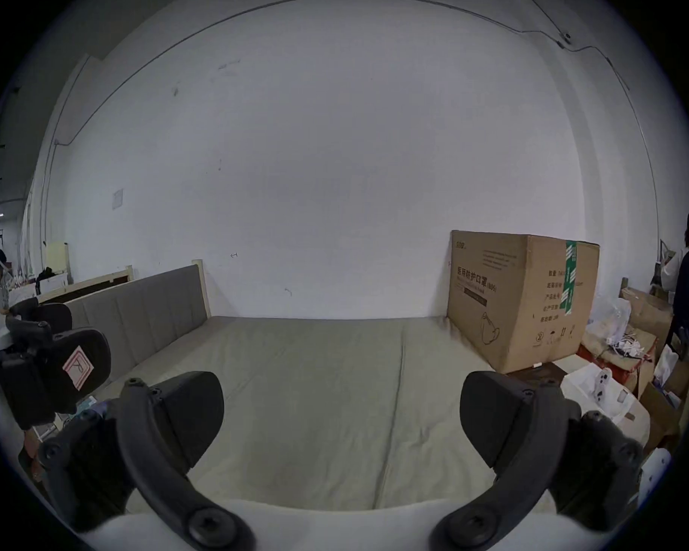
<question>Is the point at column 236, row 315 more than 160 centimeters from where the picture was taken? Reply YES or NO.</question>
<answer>NO.</answer>
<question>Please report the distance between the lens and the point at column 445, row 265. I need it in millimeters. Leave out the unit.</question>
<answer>1126</answer>
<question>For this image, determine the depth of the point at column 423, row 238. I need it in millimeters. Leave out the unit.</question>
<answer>1102</answer>
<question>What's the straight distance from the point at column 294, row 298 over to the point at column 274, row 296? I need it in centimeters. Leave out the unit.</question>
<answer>11.8</answer>
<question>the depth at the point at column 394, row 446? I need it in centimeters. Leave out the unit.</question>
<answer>39.3</answer>
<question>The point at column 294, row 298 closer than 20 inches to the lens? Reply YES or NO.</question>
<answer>NO.</answer>
